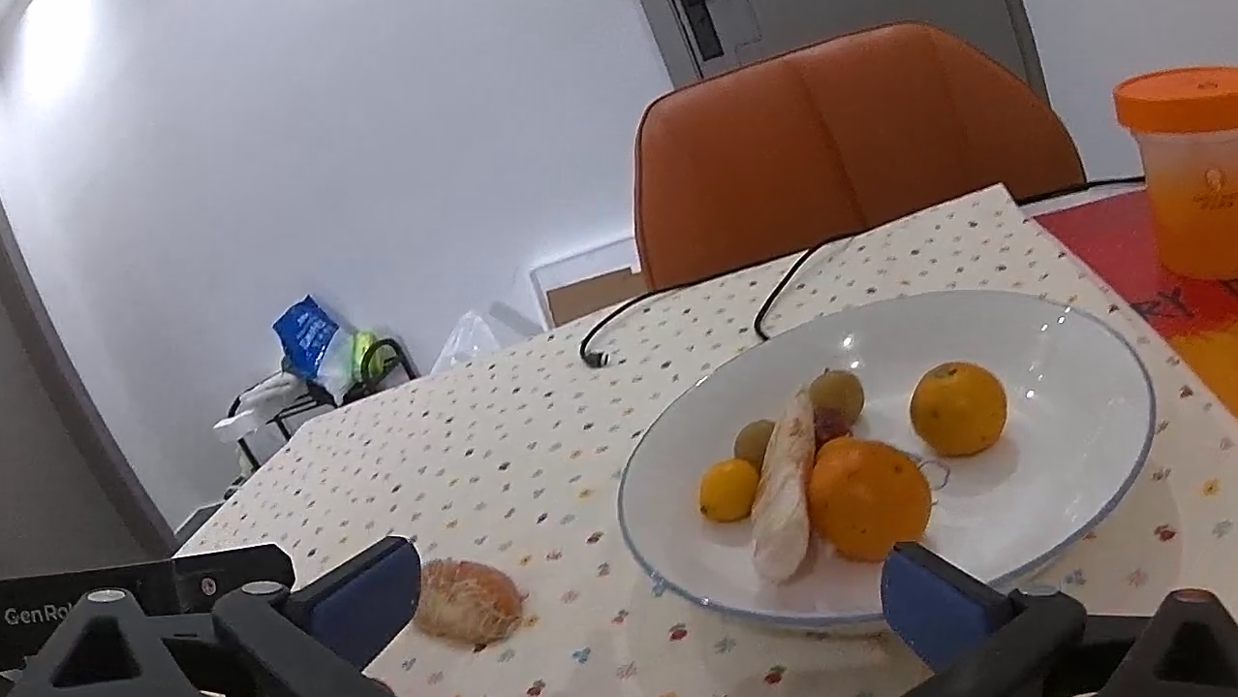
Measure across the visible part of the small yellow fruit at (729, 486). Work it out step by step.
Physical span ≈ 2.5 cm
Edge pixels: (729, 459), (729, 522)
Span in the image = 522 - 459 = 63 px
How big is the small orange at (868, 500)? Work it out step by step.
Physical span ≈ 4.0 cm
Edge pixels: (860, 561), (877, 442)
Span in the image = √((877 - 860)² + (561 - 442)²) = 120 px
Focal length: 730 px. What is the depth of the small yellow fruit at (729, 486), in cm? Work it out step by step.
Depth = focal length · physical span / span in the image = 730 · 2.5 / 63 = 29.0 cm
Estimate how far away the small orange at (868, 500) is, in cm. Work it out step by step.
Depth = focal length · physical span / span in the image = 730 · 4.0 / 120 = 24.3 cm
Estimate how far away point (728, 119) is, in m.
0.690
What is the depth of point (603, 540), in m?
0.321
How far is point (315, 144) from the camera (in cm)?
183.4
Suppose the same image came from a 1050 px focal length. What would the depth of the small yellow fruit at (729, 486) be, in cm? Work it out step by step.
Depth = focal length · physical span / span in the image = 1050 · 2.5 / 63 = 41.7 cm
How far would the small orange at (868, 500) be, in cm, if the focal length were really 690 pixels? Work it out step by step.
Depth = focal length · physical span / span in the image = 690 · 4.0 / 120 = 23.0 cm
